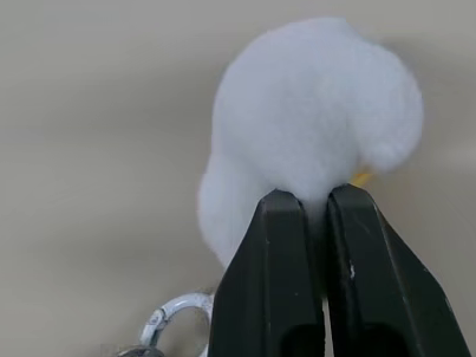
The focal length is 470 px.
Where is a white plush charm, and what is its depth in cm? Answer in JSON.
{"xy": [319, 106], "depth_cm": 9.0}
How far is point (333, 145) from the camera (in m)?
0.09
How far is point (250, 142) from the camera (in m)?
0.09
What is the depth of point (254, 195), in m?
0.09
